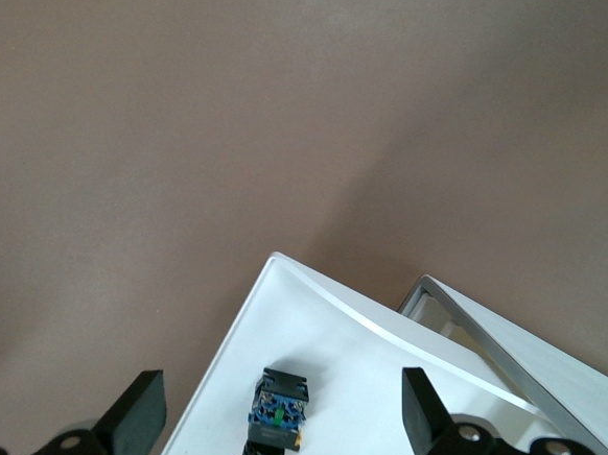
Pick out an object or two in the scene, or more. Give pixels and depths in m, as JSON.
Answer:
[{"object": "drawer", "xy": [340, 342], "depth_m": 0.287}]

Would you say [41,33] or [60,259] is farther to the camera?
[60,259]

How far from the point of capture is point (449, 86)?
0.386 m

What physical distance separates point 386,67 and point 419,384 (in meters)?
0.323

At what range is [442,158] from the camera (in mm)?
403

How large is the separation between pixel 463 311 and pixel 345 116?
0.208 m

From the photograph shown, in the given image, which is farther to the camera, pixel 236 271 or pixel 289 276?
pixel 236 271

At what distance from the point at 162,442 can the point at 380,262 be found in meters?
0.328

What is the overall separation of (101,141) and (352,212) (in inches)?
9.99

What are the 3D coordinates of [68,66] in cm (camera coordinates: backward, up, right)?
(-37.1, 14.8, -21.6)

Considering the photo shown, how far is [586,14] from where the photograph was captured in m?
0.375

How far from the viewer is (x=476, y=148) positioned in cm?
40.1

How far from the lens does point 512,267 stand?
1.421 ft

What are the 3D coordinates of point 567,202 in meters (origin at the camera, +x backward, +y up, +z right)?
(-0.419, 0.026, 0.278)

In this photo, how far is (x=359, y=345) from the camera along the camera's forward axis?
11.35 inches

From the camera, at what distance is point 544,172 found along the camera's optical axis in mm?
410

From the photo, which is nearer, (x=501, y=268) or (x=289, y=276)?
(x=289, y=276)

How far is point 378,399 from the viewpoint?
29.8cm
